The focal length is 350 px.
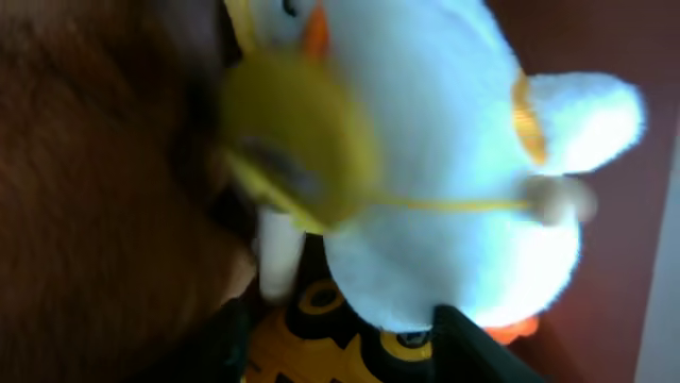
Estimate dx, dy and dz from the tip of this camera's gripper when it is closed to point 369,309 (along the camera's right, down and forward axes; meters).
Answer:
(0.009, 0.000, 0.006)

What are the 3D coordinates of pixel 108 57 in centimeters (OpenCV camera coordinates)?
(-5.1, -2.9, 7.4)

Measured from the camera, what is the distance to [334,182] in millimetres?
83

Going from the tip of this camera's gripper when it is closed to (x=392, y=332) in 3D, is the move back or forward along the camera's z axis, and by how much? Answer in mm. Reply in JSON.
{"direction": "forward", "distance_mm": 17}

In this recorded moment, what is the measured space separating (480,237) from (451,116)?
0.103ft

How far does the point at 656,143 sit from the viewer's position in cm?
8.2

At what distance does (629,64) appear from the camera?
0.081m

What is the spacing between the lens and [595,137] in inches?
2.86

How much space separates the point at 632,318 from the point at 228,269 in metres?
0.116

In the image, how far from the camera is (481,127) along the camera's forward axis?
78 millimetres

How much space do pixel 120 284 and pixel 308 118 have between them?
0.052 meters

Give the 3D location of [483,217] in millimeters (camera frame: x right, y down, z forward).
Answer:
(35, 6, 84)

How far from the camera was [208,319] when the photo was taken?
3.11 inches

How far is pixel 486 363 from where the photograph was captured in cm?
6.2

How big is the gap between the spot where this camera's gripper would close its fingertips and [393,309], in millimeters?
16

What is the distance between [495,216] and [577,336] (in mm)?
76

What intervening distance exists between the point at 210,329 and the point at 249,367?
0.066 metres

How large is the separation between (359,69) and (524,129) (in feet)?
0.129

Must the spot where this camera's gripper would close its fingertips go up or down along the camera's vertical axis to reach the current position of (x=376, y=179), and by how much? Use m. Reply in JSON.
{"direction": "up", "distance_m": 0.037}

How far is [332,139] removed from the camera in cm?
7.9

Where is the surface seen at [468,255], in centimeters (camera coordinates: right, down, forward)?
(3.2, 1.6, 8.8)

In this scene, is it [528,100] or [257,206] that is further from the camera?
[257,206]

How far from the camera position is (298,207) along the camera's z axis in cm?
8.8

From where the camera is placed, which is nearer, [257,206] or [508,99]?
[508,99]
